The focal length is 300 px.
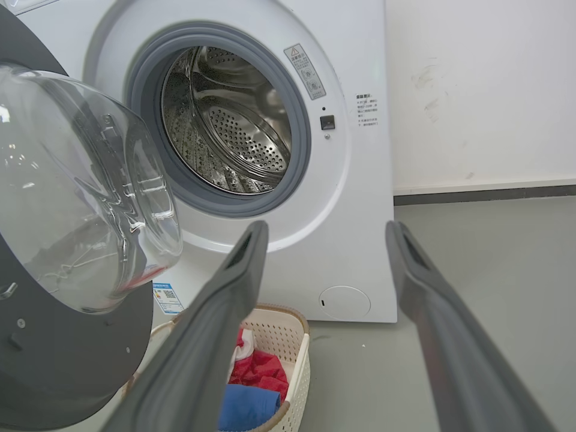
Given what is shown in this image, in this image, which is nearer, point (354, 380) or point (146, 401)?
point (146, 401)

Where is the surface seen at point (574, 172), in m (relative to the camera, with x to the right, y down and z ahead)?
(0.980, -0.150, 0.902)

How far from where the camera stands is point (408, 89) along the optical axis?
0.93 meters

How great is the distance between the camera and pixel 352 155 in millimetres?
472

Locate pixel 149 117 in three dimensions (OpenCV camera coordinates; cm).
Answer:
(-25.9, -18.5, 58.8)

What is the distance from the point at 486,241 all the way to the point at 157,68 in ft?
3.10

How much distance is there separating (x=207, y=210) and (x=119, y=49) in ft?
1.02

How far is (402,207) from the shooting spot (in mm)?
1120

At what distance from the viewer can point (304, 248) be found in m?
0.60

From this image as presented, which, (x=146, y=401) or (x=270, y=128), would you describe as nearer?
(x=146, y=401)

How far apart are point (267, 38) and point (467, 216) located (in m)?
0.89

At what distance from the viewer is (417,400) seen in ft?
1.74

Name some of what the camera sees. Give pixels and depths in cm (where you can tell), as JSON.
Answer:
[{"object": "white washing machine", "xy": [360, 240], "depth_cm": 55.3}, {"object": "washing machine door", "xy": [30, 348]}, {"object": "white laundry basket", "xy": [299, 342]}]

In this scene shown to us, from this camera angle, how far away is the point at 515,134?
2.952 feet

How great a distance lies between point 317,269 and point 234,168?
40.0cm

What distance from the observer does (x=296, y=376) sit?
456 millimetres

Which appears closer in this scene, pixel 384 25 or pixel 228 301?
pixel 228 301

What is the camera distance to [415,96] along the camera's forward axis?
3.070ft
